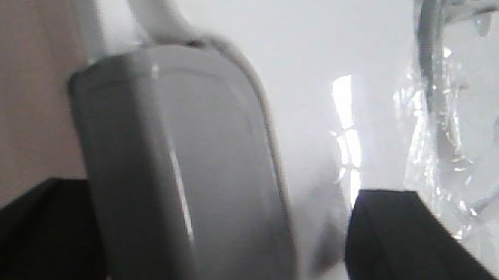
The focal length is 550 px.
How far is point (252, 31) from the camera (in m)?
0.10
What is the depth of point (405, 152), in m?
0.14
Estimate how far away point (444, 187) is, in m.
0.16
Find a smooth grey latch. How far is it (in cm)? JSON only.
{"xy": [180, 230], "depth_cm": 8.4}
